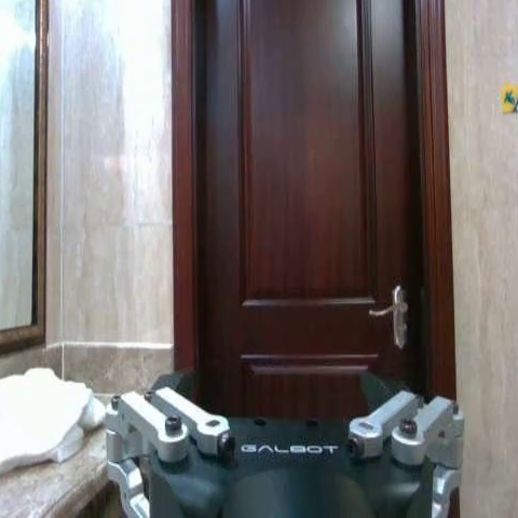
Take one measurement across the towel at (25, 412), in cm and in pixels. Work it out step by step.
Real size ≈ 18.7 cm
Opposite edges: (17, 375), (37, 463)
Size in the image = √((37 − 17)² + (463 − 375)²) = 90 px
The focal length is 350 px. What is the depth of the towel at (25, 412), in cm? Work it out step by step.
Depth = focal length × real size ÷ size in the image = 350 × 18.7 ÷ 90 = 72.7 cm
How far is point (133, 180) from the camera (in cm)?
115.6
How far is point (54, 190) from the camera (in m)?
1.154
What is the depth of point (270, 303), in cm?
117.6
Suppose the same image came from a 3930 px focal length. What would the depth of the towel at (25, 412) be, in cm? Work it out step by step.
Depth = focal length × real size ÷ size in the image = 3930 × 18.7 ÷ 90 = 816.6 cm
